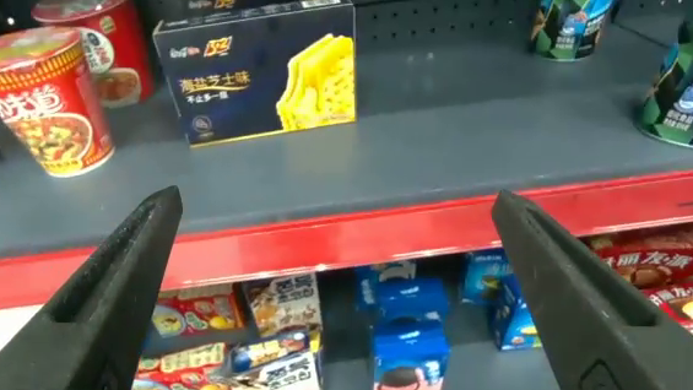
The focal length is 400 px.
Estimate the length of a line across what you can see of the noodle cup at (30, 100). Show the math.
Real span ≈ 11.5 cm
Edges: (10, 33), (53, 175)
Span in the image = sqrt((53 - 10)^2 + (175 - 33)^2) = 148 px
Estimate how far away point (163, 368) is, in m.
0.493
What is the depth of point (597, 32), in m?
0.411
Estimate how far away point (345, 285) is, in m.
0.676
